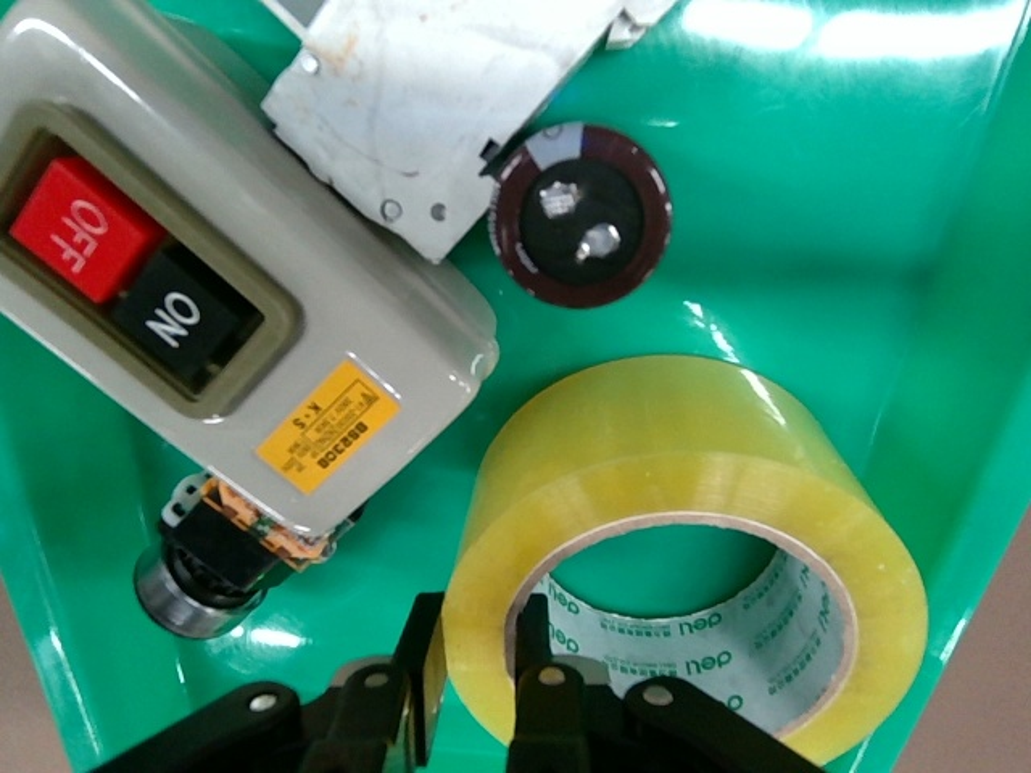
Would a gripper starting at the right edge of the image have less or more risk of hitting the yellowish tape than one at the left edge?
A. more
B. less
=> A
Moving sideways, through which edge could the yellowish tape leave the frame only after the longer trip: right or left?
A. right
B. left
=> B
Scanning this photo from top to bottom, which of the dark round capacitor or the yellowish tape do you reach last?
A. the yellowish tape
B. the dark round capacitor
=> A
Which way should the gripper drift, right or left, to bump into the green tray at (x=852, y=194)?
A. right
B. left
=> A
